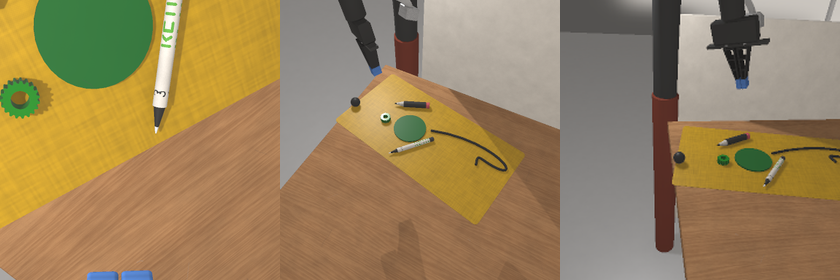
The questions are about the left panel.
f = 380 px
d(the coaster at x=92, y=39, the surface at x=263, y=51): 15.8 cm
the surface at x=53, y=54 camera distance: 28.4 cm
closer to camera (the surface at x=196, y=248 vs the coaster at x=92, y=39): the coaster at x=92, y=39
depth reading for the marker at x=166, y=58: 30.7 cm
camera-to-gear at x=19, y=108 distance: 28.3 cm
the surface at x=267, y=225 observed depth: 43.1 cm
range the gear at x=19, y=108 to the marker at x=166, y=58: 12.2 cm
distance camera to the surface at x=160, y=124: 34.0 cm
